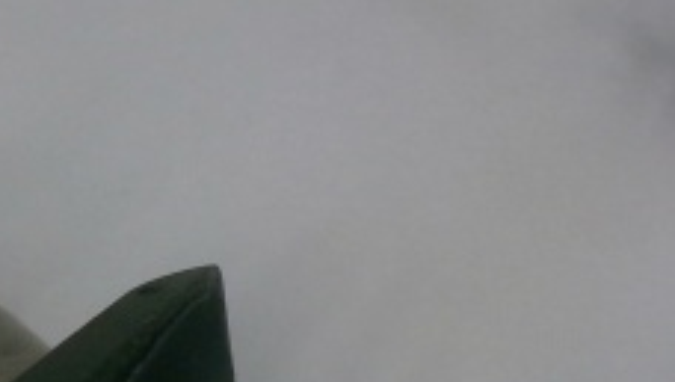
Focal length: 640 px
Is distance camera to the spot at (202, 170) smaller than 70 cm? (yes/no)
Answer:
Yes.
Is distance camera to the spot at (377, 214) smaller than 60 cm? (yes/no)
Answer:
Yes.
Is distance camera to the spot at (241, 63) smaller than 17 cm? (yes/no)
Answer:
No.
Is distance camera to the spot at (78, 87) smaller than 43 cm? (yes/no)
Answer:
Yes.
